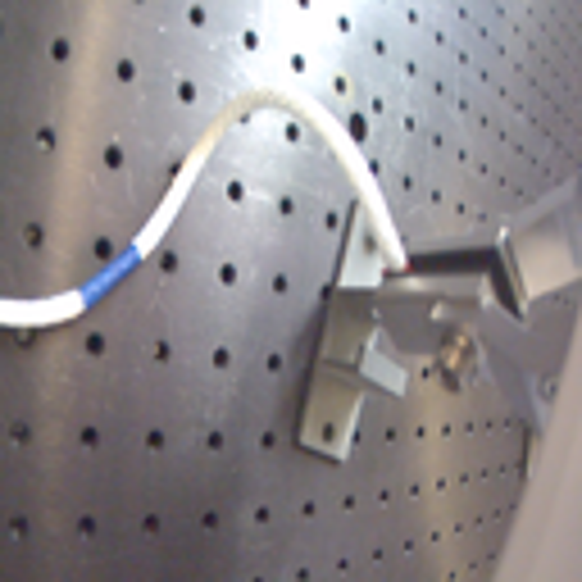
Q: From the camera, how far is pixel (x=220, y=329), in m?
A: around 0.180 m
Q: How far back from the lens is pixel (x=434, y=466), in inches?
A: around 10.2 in
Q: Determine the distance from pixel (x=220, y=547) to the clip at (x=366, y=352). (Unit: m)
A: around 0.083 m
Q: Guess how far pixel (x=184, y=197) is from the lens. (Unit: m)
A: around 0.165 m
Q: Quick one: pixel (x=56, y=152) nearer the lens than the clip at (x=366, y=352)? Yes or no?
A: yes
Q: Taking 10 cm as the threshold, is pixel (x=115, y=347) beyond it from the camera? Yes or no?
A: yes
